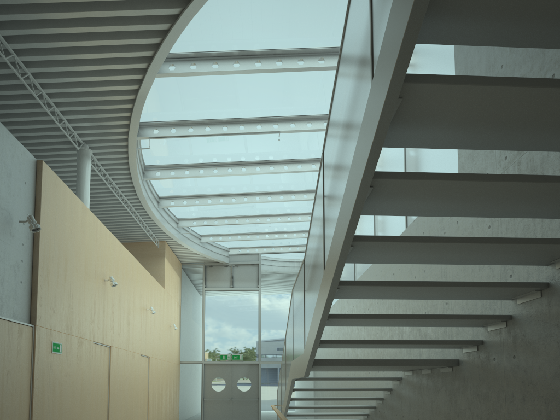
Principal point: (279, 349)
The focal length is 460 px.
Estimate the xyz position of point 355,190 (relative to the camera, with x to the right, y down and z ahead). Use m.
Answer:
(0.37, -0.78, 2.30)

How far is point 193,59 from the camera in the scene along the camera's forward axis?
21.2ft

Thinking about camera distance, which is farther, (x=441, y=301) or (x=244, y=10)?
(x=244, y=10)

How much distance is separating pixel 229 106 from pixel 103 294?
382 cm

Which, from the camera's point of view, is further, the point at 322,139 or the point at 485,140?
the point at 322,139

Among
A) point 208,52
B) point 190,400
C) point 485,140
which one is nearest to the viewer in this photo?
point 485,140

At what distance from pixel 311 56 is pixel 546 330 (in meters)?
5.37

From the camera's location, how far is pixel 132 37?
211 inches

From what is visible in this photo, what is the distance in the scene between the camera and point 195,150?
30.0ft

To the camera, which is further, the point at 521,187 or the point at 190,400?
the point at 190,400

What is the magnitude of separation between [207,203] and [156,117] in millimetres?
3679

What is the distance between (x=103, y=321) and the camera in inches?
317

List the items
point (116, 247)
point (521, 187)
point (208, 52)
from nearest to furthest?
point (521, 187) < point (208, 52) < point (116, 247)

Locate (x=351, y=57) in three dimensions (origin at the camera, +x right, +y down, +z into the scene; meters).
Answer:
(0.38, -1.57, 2.51)

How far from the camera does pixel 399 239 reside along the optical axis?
8.97 ft

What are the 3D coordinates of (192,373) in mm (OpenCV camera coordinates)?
(-3073, 846, 16269)

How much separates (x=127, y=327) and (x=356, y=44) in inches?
318

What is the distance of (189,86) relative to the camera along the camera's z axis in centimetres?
711

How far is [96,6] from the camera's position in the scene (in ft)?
16.1

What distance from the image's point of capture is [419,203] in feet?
8.38

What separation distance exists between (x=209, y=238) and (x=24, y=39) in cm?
967

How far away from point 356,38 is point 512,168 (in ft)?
6.61

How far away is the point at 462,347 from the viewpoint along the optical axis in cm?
453
